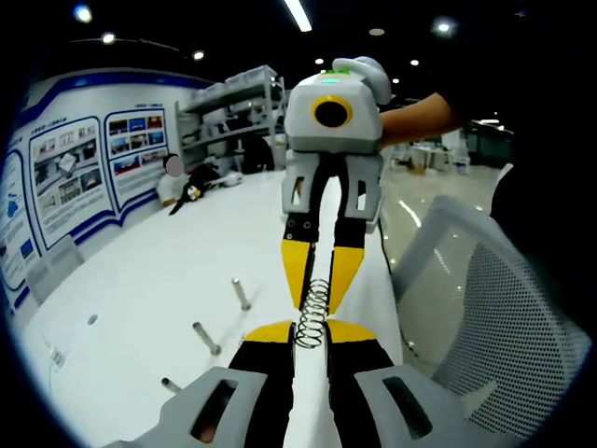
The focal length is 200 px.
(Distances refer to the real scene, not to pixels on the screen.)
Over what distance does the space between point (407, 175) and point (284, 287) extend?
177.35 inches

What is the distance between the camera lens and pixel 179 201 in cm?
97.1

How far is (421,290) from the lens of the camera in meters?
0.251

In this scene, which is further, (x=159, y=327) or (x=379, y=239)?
(x=379, y=239)

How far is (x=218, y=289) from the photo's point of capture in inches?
13.10

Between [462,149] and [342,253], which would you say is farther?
[462,149]

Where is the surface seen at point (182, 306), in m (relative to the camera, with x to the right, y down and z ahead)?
(-0.222, 0.142, 0.290)

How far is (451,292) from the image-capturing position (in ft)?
0.640

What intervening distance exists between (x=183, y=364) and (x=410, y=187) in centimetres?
376.9

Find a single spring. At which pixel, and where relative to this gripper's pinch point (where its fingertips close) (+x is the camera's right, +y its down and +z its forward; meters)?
(316, 302), offset (0.005, -0.007, 0.015)

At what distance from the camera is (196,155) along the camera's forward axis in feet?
8.331

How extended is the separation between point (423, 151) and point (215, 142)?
4437mm

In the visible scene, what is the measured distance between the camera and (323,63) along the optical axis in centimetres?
327.6

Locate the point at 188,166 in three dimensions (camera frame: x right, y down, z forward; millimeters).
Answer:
(-1686, -906, 2434)

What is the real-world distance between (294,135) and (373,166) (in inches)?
2.71

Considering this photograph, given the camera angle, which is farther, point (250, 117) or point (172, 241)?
point (250, 117)

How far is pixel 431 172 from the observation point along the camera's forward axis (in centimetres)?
391.0

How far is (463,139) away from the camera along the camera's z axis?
3445 millimetres
